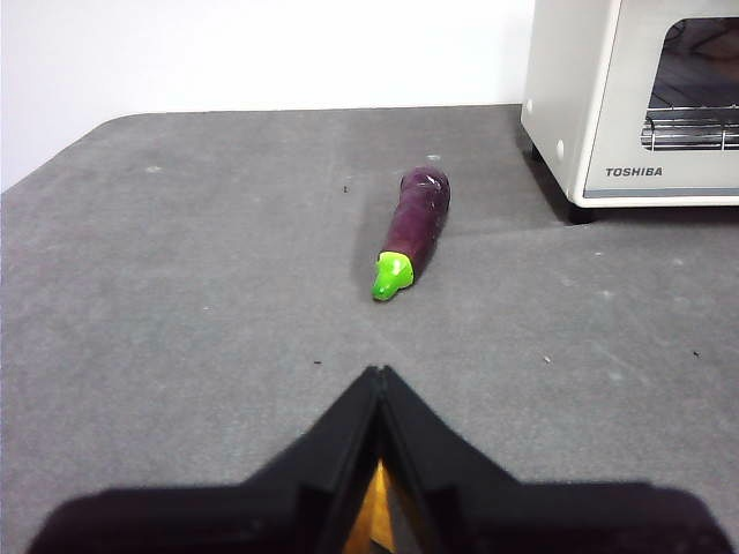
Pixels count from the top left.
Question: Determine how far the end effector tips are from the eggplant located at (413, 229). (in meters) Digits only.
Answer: 0.268

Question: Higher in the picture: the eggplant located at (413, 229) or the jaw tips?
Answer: the eggplant located at (413, 229)

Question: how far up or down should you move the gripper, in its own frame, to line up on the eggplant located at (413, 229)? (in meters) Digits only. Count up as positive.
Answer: -0.029

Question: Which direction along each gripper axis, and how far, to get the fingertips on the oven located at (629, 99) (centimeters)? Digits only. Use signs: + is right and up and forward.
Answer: 17.2, 5.9, 27.8

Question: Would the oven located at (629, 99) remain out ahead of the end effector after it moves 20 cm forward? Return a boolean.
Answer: true

